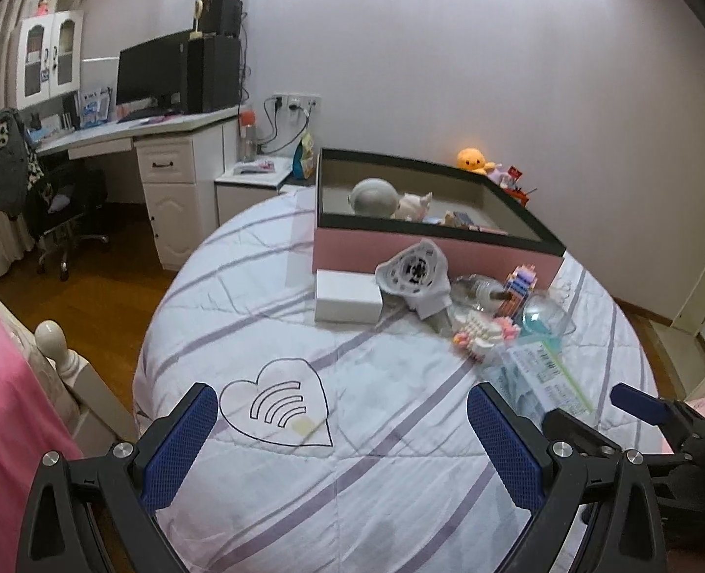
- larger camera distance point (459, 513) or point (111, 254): Point (111, 254)
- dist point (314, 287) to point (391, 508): 7.1 inches
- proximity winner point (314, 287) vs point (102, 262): Point (314, 287)
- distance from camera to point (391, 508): 4.9 inches
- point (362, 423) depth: 6.4 inches
